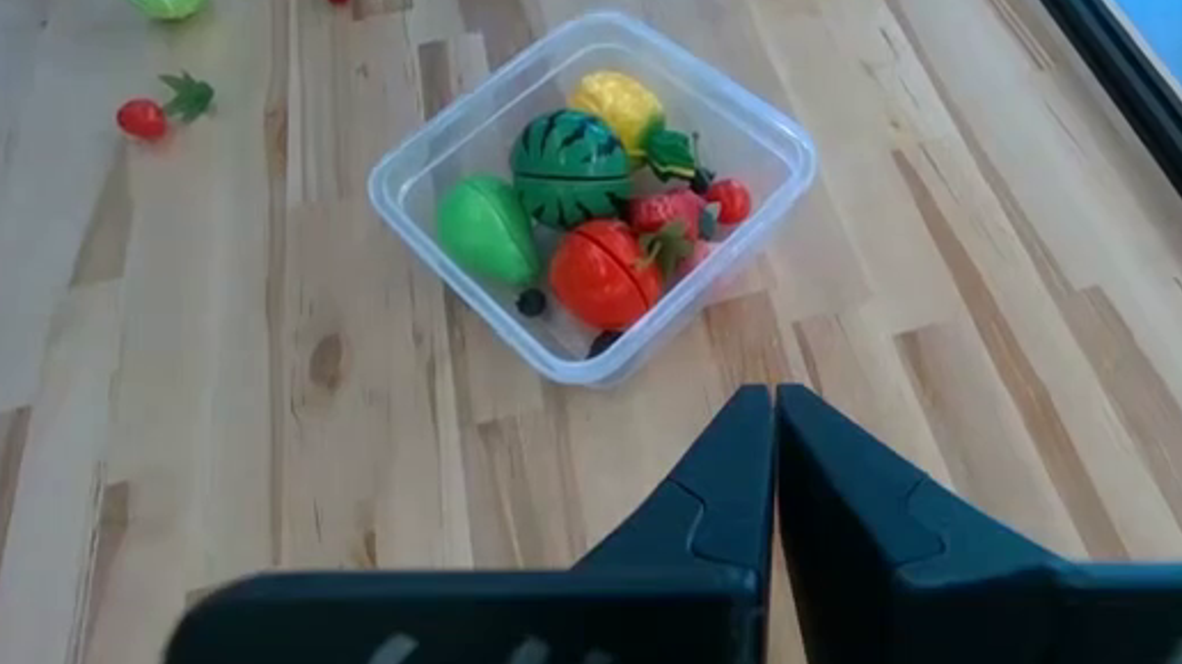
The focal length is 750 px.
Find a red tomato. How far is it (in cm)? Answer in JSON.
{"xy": [605, 282], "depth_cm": 34.9}
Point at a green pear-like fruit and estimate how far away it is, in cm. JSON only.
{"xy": [482, 218], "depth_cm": 37.5}
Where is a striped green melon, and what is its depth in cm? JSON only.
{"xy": [569, 159], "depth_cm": 36.5}
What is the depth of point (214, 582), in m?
0.342
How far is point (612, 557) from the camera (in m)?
0.060
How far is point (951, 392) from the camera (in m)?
0.368
